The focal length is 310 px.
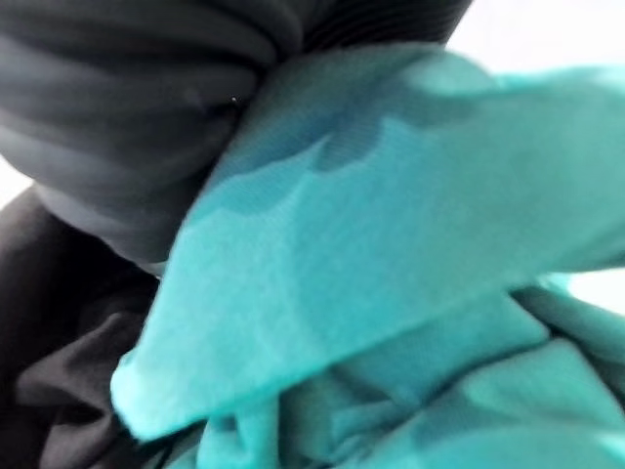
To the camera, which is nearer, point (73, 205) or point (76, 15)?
point (76, 15)

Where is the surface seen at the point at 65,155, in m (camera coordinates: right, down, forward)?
(-0.051, -0.020, 0.069)

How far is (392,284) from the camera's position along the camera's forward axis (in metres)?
0.06

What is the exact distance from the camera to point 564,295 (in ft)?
0.23

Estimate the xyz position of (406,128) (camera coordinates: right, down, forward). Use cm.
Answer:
(2.2, -2.4, 6.3)

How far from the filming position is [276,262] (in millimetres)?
67

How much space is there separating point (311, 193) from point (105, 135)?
0.04 metres

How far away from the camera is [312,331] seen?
0.217 ft

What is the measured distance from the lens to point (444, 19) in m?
0.09

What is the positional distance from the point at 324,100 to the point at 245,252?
0.04 meters

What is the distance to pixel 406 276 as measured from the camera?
2.53 inches

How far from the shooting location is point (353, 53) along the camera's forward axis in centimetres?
7.1

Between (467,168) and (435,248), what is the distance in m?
0.02

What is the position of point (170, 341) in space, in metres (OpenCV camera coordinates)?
(-0.032, 0.023, 0.077)

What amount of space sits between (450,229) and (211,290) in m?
0.06

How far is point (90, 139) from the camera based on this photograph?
6.4cm

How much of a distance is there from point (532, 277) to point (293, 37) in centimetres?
7.2

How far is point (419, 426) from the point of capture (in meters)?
0.06

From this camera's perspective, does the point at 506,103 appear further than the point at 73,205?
No

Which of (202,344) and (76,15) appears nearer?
(76,15)
